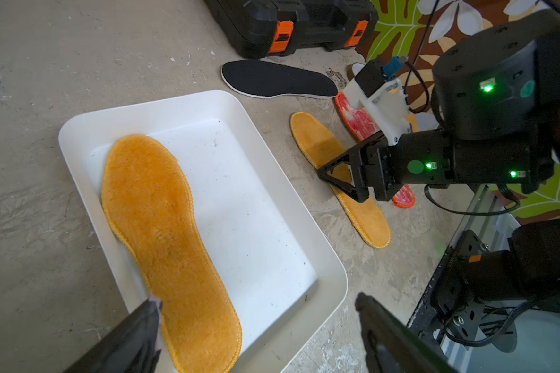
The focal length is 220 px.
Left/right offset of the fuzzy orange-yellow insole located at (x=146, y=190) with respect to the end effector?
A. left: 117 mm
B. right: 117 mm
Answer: A.
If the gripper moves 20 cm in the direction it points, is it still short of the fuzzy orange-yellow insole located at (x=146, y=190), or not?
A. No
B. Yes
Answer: A.
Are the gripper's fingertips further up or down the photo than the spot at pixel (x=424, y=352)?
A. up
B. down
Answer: A.
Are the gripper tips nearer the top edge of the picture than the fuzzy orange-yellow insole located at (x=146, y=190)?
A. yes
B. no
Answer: B.
